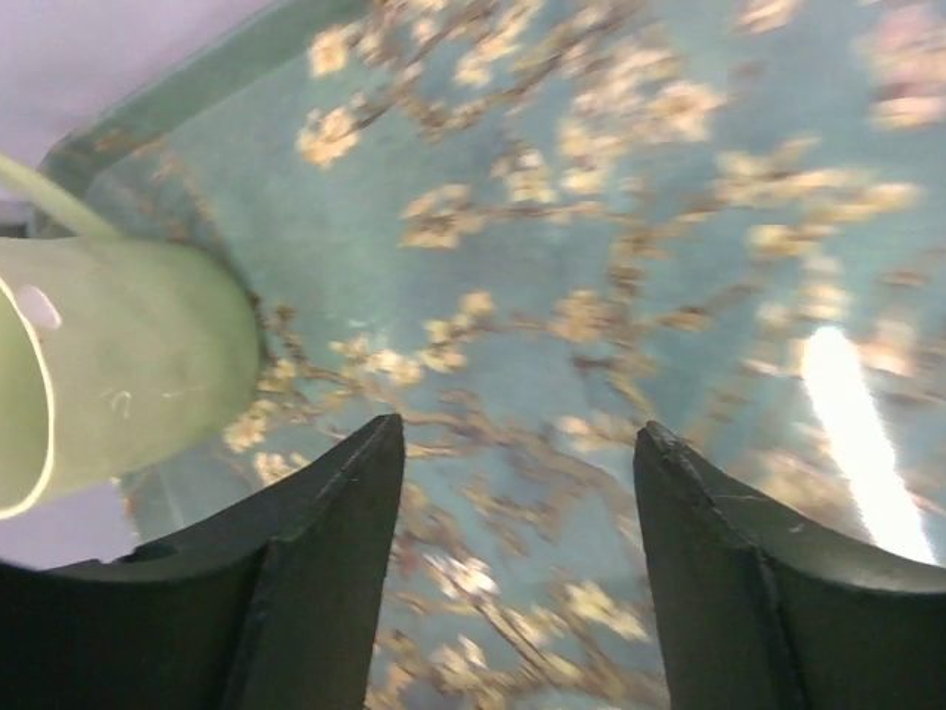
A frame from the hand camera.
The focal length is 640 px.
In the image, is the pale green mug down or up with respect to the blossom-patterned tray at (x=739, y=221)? down
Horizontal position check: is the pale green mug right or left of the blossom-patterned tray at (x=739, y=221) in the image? left
